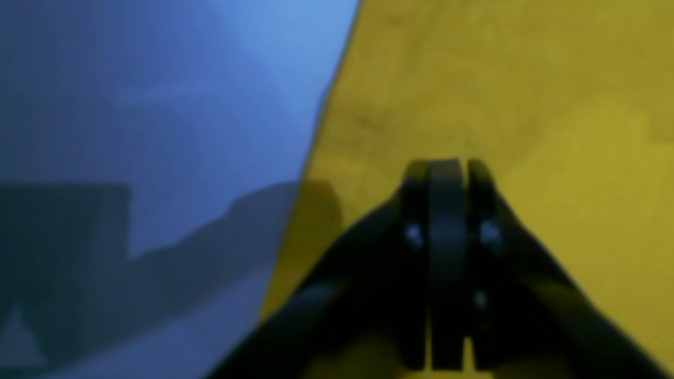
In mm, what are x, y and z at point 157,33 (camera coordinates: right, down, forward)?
(-63, -57, 197)

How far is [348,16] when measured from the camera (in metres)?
0.189

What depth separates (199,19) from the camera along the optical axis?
0.195 metres

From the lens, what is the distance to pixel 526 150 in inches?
7.29

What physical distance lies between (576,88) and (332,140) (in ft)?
0.325

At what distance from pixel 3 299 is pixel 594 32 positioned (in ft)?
0.812

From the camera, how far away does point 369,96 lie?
0.190 m

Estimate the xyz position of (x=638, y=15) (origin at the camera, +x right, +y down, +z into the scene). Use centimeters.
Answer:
(12.0, -7.0, 17.8)

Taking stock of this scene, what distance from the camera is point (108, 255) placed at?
0.204 m

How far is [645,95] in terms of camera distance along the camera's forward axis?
7.06 inches

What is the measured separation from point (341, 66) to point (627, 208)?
5.04 inches

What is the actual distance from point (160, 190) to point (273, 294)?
0.057m

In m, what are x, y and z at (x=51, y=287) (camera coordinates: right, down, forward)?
(-0.104, 0.037, 0.208)

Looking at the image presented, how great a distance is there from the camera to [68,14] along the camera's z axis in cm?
20.1

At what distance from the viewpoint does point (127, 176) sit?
20.2cm

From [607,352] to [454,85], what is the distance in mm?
144

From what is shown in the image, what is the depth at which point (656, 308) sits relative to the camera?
182mm

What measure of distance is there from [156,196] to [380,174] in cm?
8.3
